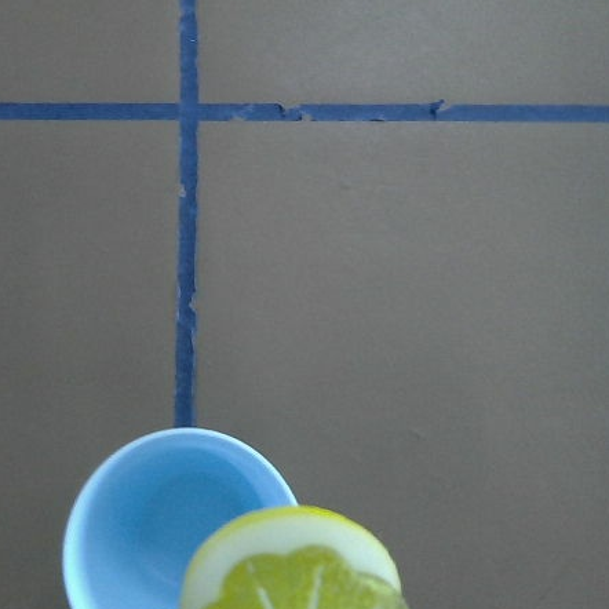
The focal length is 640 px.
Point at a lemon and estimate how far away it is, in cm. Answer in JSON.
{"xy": [290, 571], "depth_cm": 11.2}
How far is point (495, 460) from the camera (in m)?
0.29
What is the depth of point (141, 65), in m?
0.34
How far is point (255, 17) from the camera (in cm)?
34.4
